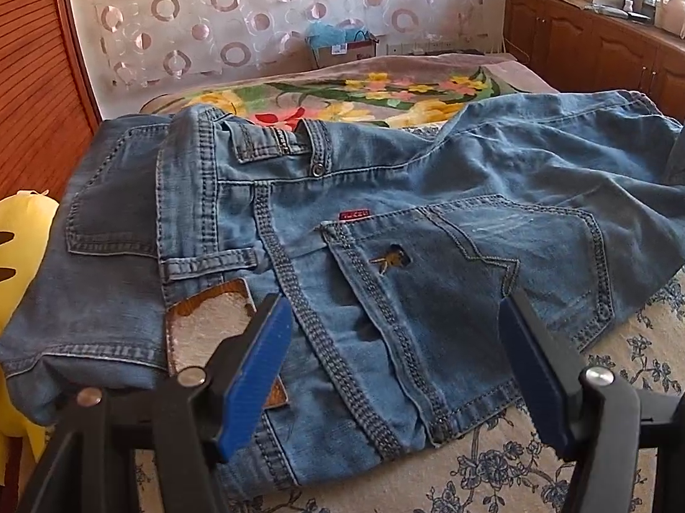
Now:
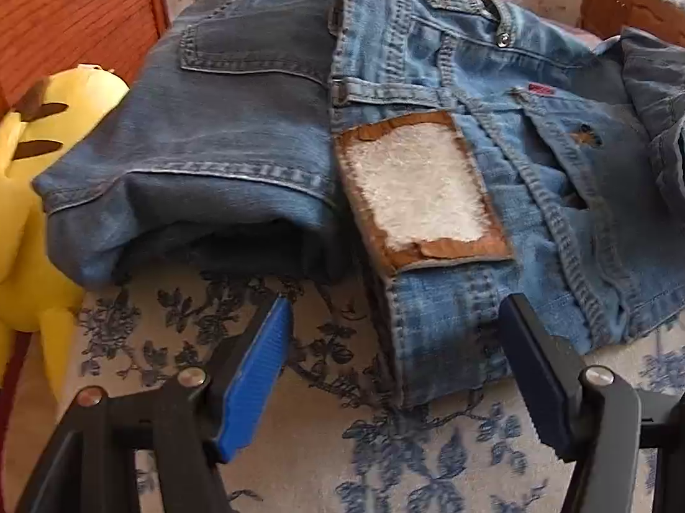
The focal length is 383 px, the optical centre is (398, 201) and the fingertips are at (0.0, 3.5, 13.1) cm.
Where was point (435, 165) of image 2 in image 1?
[227, 334]
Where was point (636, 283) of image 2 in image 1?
[442, 395]
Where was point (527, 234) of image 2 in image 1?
[304, 380]
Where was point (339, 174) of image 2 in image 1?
[165, 347]
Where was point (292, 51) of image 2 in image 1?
[136, 232]
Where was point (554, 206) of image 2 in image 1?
[335, 350]
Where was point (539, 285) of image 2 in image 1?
[323, 417]
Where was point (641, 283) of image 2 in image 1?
[449, 394]
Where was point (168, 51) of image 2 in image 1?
[59, 231]
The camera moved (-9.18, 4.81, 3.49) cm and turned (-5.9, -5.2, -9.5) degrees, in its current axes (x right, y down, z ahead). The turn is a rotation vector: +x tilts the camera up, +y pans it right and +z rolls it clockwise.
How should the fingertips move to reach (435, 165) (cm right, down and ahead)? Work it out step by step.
Match in image 1: (227, 334)
Lens distortion: too large to triangulate
Depth ≈ 14.7 cm
Right of the camera = (x - centre x) * depth / focal length = (435 - 398) * 14.7 / 383 = 1.4 cm
Down from the camera = (y - centre y) * depth / focal length = (165 - 201) * 14.7 / 383 = -1.4 cm
Offset = (right, down, depth) - fingertips = (1.4, -1.4, 14.7) - (0.0, 3.5, 13.1) = (1.4, -4.9, 1.6) cm
Between the fingers? no
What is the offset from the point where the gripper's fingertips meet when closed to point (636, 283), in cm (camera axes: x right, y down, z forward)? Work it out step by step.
Match in image 1: (442, 395)
Lens distortion: too large to triangulate
Depth ≈ 15.9 cm
Right of the camera ≈ 11.7 cm
Down from the camera ≈ 4.0 cm
Offset = (right, down, depth) - fingertips = (11.7, 4.0, 15.9) - (0.0, 3.5, 13.1) = (11.7, 0.5, 2.8) cm
Between the fingers? no
